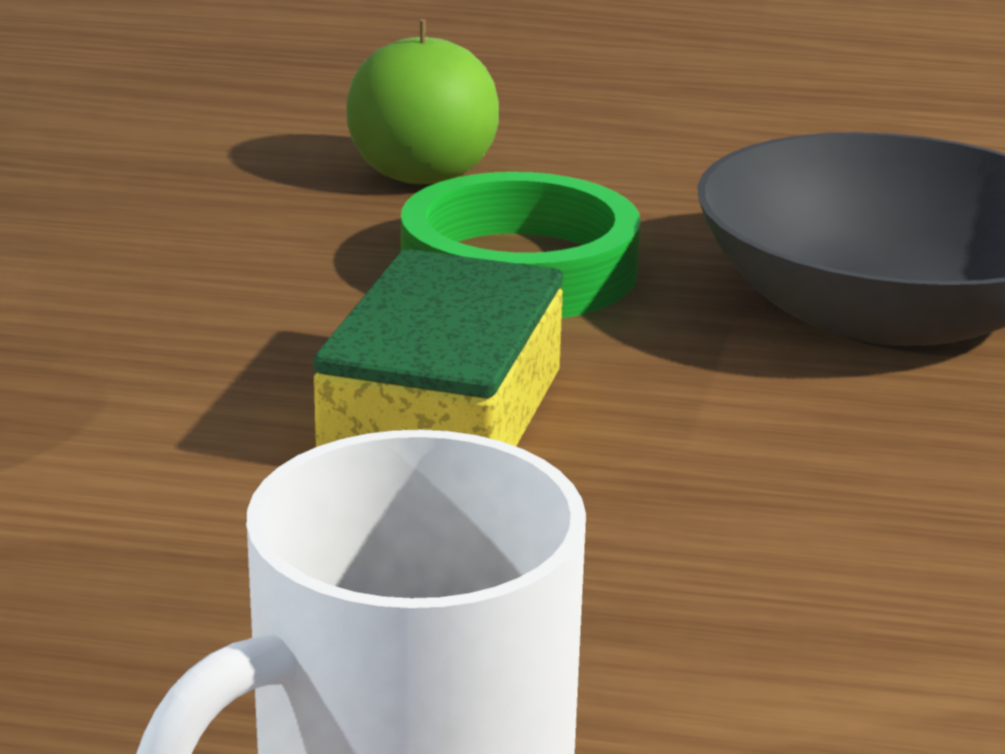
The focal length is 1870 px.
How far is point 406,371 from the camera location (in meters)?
0.592

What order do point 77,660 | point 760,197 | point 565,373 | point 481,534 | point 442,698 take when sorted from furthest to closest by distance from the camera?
1. point 760,197
2. point 565,373
3. point 77,660
4. point 481,534
5. point 442,698

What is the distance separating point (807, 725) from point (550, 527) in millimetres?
136

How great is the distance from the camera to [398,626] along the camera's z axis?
13.97 inches

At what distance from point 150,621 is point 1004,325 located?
0.334m

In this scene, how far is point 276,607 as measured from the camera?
36.8 cm

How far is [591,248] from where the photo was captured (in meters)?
0.723

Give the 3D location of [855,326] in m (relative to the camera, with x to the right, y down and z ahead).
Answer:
(0.128, -0.018, 0.679)

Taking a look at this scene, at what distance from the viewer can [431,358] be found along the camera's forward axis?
23.59 inches

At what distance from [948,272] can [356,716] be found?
45.7 centimetres

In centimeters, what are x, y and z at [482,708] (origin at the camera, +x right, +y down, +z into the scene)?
(-0.4, 6.5, 36.7)

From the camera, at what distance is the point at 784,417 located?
2.147 feet

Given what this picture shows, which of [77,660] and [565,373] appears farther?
[565,373]

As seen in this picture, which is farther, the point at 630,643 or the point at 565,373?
the point at 565,373

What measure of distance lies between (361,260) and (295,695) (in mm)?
410

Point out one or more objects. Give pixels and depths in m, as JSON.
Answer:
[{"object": "sponge", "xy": [442, 350], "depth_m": 0.605}]

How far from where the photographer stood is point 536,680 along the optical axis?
14.71 inches

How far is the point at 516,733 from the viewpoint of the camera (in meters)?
0.375
